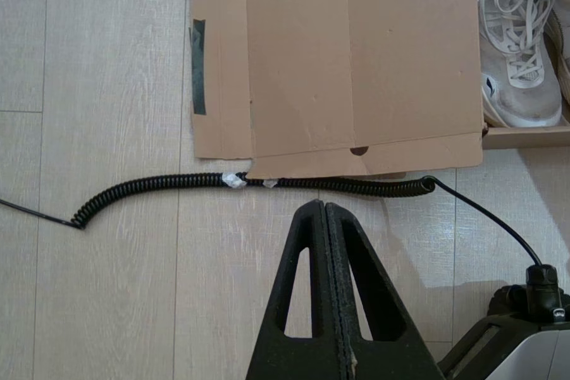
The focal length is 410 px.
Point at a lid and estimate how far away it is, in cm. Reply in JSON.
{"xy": [351, 75], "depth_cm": 56.6}
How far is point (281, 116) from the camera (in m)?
0.600
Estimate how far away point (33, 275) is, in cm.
61.3
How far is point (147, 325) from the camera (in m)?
0.613
